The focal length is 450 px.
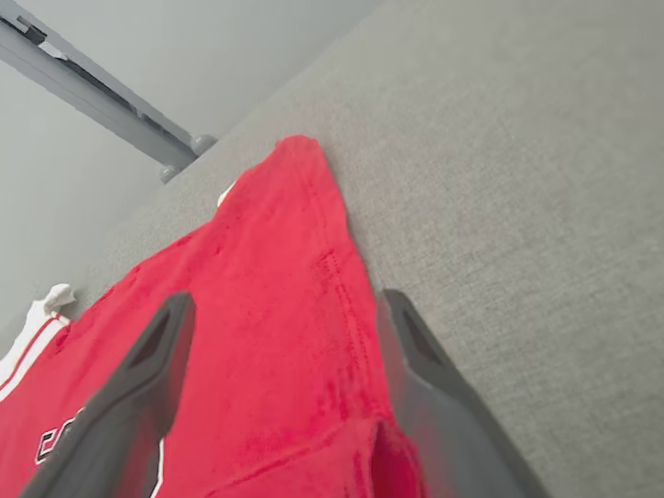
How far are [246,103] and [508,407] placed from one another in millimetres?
538

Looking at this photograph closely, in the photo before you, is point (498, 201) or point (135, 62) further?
point (135, 62)

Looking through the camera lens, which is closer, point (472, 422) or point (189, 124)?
point (472, 422)

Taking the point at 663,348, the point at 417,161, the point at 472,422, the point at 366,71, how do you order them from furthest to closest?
the point at 366,71, the point at 417,161, the point at 663,348, the point at 472,422

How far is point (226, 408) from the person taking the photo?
0.22 m

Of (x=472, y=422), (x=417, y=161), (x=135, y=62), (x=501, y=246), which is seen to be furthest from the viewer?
(x=135, y=62)

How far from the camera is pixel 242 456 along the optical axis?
0.664ft

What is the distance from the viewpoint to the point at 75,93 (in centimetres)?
54.0

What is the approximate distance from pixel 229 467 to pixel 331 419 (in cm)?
5.6

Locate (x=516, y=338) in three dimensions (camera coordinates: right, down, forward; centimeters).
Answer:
(6.4, 3.1, 16.8)

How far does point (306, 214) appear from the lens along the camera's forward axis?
24.9 cm

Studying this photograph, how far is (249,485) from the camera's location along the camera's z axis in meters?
0.19

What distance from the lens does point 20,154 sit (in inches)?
23.24

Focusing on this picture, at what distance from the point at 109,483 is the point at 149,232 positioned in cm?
32.9

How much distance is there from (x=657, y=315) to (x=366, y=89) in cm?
19.9

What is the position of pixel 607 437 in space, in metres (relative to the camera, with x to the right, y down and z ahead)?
(0.079, 0.054, 0.140)

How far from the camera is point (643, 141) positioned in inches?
6.81

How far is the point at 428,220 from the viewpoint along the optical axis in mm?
210

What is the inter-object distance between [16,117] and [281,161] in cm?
48.5

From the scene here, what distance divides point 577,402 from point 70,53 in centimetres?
59.5

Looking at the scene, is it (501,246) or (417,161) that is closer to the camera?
(501,246)

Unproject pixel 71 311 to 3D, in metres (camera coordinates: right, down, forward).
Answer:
(-0.235, 0.057, 0.389)

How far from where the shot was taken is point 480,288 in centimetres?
18.3
